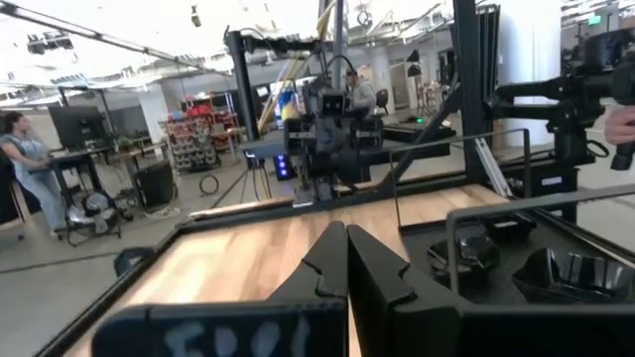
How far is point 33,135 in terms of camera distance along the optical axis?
366.7cm

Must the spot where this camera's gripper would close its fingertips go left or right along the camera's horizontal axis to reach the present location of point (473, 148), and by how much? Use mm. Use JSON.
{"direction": "right", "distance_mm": 346}

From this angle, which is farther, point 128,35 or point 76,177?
point 128,35

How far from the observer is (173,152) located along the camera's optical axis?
470.2 centimetres

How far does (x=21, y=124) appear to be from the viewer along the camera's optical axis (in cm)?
361.8

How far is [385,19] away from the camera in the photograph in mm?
4002

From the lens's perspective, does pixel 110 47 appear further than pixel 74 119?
Yes

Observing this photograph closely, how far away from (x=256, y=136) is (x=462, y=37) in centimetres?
77.3

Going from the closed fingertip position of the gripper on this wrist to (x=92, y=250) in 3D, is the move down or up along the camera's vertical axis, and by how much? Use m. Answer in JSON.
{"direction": "down", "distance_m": 0.636}

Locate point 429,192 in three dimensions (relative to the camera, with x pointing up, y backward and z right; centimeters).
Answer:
(-2.8, -78.2, 26.5)

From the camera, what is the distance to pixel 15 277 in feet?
9.061

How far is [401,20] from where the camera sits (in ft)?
13.105

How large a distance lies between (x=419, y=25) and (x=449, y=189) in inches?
154.12

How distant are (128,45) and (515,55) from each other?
491.1 cm

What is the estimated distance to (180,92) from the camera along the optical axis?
4682mm

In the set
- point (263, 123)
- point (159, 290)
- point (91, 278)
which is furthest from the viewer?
point (91, 278)

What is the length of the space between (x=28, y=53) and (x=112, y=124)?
1.389 m

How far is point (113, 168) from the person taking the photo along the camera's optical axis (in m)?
4.203

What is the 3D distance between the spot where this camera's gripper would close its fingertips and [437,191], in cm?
71.5

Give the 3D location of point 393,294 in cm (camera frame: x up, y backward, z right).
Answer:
(-2.2, -6.3, 1.4)

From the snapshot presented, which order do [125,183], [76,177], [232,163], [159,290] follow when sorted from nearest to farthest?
1. [159,290]
2. [76,177]
3. [125,183]
4. [232,163]

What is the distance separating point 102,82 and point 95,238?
244.9 centimetres

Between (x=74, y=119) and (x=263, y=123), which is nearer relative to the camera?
(x=263, y=123)

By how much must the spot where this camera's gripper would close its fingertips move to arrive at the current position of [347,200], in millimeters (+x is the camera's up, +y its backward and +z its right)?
(-29, -687, 58)

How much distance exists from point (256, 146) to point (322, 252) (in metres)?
1.123

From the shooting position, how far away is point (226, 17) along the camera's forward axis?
4.482 metres

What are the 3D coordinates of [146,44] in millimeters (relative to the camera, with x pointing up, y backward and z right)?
(1916, -4434, -2425)
